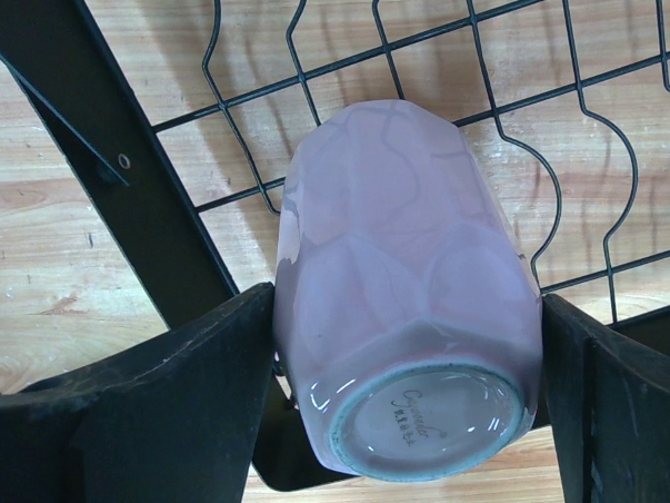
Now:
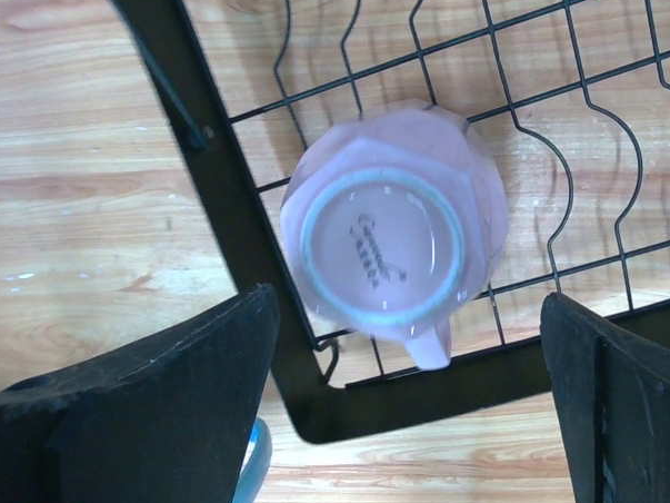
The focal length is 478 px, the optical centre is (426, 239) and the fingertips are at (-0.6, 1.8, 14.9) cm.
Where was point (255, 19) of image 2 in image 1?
out of view
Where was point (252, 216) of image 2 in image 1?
[191, 241]
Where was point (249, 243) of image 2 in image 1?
[187, 271]
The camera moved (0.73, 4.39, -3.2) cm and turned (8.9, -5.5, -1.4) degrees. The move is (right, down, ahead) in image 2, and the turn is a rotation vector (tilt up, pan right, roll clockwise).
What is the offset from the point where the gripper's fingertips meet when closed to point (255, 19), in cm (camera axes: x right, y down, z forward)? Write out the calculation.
Same point in image 1: out of view, so can't triangulate
Estimated depth: about 25.0 cm
Right of the camera = (x - centre x) * depth / focal length = (255 - 426) * 25.0 / 478 = -8.9 cm
Down from the camera = (y - centre y) * depth / focal length = (19 - 239) * 25.0 / 478 = -11.5 cm
Offset = (right, down, depth) - fingertips = (-8.9, -11.5, 25.0) - (-0.6, 1.8, 14.9) = (-8.3, -13.3, 10.1) cm
If I closed now, would that point be between the fingertips? no
